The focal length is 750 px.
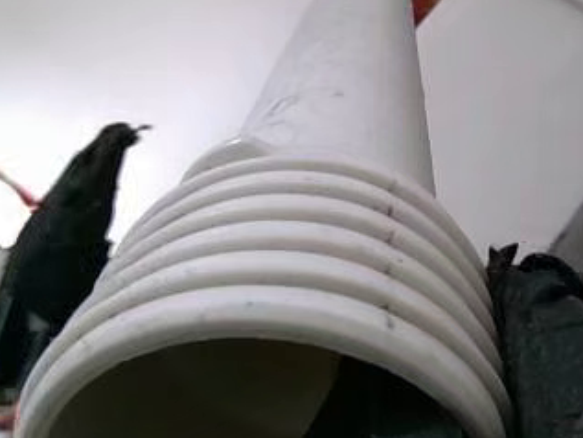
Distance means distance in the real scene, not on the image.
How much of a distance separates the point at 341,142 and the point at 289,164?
0.021 meters

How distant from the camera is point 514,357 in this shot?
72mm

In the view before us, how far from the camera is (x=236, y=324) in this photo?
63 mm

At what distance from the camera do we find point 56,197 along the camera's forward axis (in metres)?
0.191

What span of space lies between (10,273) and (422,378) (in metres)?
0.149

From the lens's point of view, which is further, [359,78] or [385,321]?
[359,78]

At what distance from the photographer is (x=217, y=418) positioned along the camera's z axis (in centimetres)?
10.3

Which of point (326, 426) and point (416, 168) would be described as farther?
point (416, 168)

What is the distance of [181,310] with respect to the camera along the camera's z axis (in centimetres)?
6.5

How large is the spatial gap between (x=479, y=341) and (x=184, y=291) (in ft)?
0.094

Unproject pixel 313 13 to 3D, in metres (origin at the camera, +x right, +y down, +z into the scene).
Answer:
(0.006, -0.052, 0.188)

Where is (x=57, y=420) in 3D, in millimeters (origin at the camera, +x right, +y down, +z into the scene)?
(-23, 21, 80)

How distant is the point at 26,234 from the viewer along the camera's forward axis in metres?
0.189

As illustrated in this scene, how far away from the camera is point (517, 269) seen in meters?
0.086

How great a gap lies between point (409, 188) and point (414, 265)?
15 mm

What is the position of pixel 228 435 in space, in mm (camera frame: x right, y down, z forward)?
(-8, 29, 103)

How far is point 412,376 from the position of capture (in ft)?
0.208

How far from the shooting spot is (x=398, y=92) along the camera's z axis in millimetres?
131

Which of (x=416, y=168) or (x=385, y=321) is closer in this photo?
(x=385, y=321)

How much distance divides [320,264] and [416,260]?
0.037 feet
